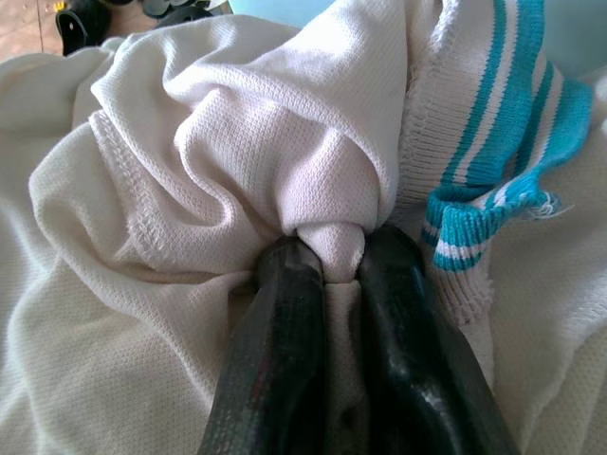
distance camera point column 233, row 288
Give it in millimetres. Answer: Approx. 83 millimetres
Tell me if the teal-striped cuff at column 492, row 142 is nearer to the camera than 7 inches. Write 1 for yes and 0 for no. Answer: 1
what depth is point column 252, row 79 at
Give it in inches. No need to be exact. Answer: Approx. 3 inches
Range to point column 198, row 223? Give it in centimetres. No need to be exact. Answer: Approx. 9 centimetres
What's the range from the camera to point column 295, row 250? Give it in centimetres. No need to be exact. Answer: Approx. 8 centimetres
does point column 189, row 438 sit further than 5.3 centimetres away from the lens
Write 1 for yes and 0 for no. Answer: 1
